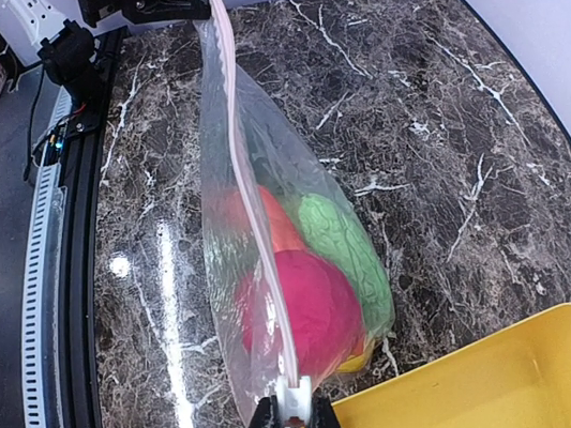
- Euclidean distance the spot at pixel [484, 410] to the spot at pixel [378, 101] (inches): 16.6
- Euclidean distance the spot at pixel [541, 399] to the spot at pixel [72, 399] (inches): 21.1
- Euclidean distance the spot at pixel [90, 358] to the spot at pixel [305, 414] (inches): 15.3
- the spot at pixel [341, 330] distance to camera (inches): 7.6
- sensor-to-spot at pixel [90, 358] distance (inches): 14.7
- the spot at pixel [305, 414] depth from viewpoint (inches): 3.5
- which farther the spot at pixel [541, 399] vs the spot at pixel [72, 399]: spot at pixel [72, 399]
- the spot at pixel [484, 410] camera depth (inches): 11.9
